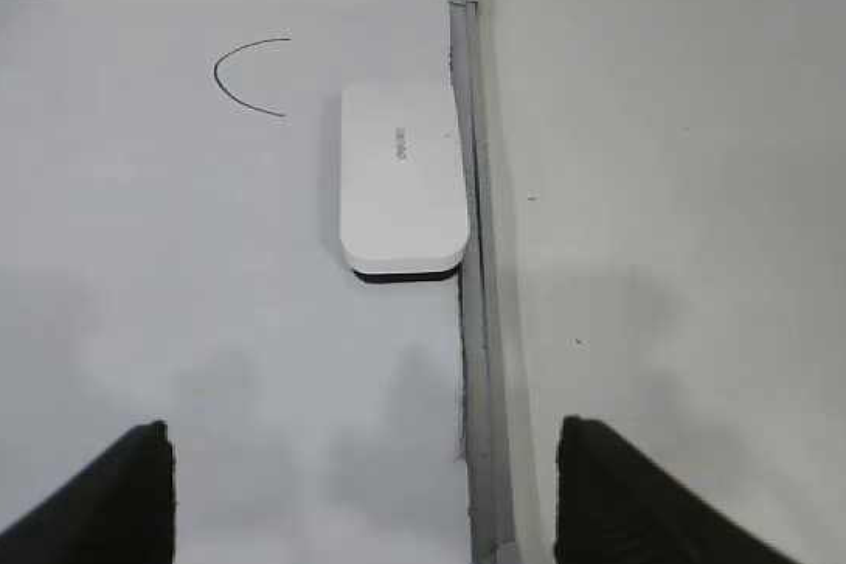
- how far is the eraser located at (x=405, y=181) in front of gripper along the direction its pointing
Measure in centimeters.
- ~25.5 centimeters
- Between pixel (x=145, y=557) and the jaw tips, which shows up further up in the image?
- the jaw tips
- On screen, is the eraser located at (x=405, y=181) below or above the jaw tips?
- above
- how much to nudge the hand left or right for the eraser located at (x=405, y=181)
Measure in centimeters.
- right by 2.5 centimeters
